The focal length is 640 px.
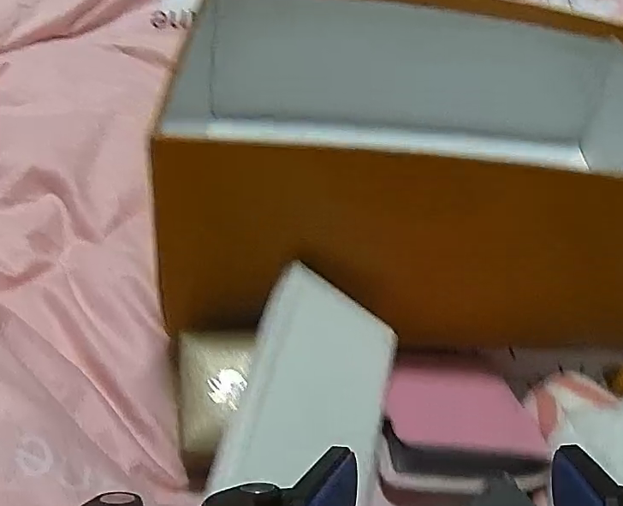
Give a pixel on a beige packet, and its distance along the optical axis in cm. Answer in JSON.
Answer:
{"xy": [212, 389], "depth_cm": 27.8}

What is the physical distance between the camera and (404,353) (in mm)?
328

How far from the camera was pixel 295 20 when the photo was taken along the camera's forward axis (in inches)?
16.57

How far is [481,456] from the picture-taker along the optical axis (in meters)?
0.247

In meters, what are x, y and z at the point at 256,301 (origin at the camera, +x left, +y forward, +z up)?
(0.026, 0.301, -0.023)

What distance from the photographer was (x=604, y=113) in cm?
43.8

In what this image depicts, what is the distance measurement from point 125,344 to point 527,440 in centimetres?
19.9

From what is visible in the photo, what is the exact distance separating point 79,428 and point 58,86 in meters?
0.306

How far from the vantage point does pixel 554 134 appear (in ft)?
1.589

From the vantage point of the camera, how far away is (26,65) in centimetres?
46.1

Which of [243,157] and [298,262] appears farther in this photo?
[298,262]

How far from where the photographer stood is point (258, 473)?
0.211 m

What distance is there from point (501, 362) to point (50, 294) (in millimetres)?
252

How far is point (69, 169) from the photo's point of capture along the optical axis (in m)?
0.388

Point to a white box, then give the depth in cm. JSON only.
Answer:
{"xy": [306, 414], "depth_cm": 23.7}

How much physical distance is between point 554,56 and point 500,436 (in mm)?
306

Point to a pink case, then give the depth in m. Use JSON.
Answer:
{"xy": [460, 414], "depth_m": 0.269}

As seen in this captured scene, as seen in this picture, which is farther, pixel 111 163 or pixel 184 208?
pixel 111 163

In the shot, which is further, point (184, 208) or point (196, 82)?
point (196, 82)

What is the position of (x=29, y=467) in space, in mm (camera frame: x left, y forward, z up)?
(104, 203, -72)

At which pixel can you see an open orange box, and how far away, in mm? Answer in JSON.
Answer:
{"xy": [452, 243], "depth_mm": 281}
